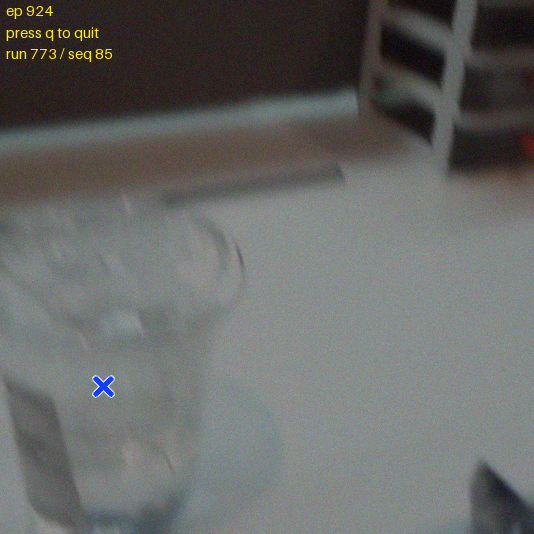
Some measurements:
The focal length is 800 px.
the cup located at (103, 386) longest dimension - 12.6 cm.
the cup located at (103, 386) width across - 7.3 cm.
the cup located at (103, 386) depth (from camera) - 25.3 cm.
